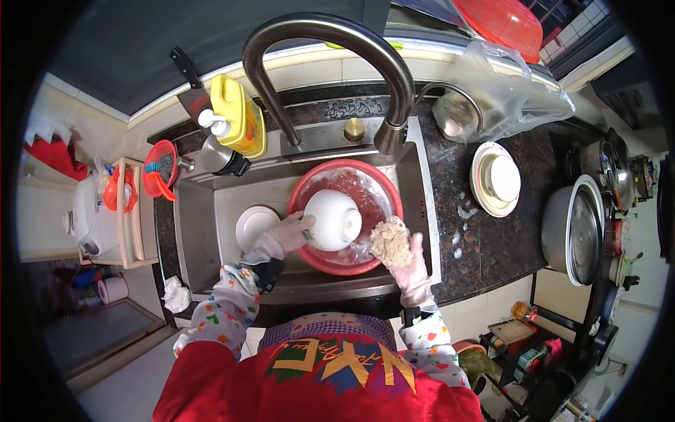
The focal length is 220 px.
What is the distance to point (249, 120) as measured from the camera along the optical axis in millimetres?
388

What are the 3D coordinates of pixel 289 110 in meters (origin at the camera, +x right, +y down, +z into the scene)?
(-0.154, -0.267, 0.522)

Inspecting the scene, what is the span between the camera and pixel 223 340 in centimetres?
23.5

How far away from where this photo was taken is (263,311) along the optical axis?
492 millimetres

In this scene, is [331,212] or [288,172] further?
[288,172]

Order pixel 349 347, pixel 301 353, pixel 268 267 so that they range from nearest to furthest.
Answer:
pixel 301 353 < pixel 349 347 < pixel 268 267

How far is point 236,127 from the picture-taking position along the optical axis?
338 mm

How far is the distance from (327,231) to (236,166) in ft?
0.982

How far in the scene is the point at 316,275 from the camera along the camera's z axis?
0.826 m

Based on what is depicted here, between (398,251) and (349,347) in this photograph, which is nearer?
(349,347)

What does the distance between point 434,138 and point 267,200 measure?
22.19 inches

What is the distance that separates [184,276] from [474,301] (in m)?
1.597

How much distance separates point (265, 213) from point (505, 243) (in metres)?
0.773

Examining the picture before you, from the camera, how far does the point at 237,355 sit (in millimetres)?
245

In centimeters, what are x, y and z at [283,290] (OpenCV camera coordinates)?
(-16.7, 21.6, 53.0)

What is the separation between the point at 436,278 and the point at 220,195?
770 millimetres

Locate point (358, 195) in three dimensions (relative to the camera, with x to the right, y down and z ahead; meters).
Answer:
(0.035, -0.042, 0.635)

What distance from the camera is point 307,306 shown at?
0.493 metres

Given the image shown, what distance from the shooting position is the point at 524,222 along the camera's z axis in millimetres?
508

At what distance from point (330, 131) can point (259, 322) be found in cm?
53.4

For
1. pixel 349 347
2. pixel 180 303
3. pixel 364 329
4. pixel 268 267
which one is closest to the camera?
pixel 349 347

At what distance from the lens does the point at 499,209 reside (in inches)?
17.73

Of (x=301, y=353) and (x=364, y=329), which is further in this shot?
(x=364, y=329)
